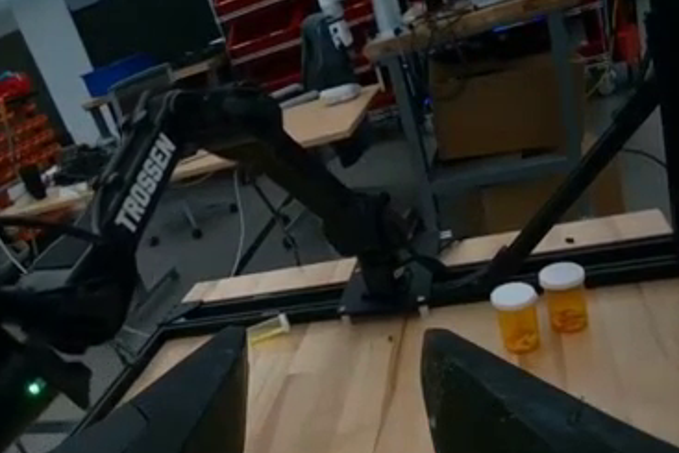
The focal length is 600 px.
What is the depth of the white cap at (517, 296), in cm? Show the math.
Real span ≈ 4.8 cm
Edge pixels: (491, 296), (537, 296)
Span in pixels = 537 − 491 = 46 px
Depth = focal length × real span / span in pixels = 600 × 4.8 / 46 = 62.6 cm
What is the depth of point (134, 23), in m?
4.759
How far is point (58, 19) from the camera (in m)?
5.029
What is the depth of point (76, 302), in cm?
38.4
